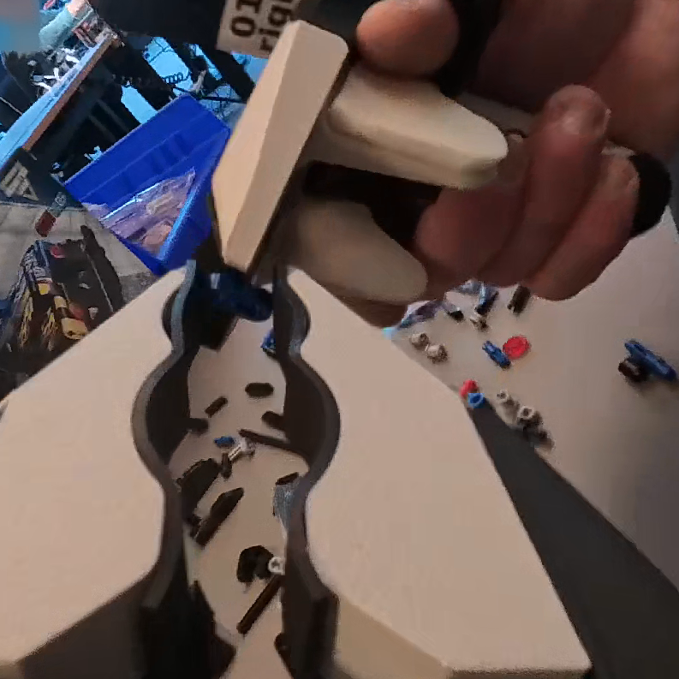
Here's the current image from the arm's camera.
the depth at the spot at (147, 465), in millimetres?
About 85 millimetres from the camera.
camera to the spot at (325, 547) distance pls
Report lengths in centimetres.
I'd estimate 7.5 centimetres.
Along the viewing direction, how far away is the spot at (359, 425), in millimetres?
93 millimetres from the camera.
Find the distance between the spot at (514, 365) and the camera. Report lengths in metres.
Around 0.328 metres.
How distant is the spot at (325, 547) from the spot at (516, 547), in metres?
roughly 0.021 metres
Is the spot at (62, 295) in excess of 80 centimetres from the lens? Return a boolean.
false
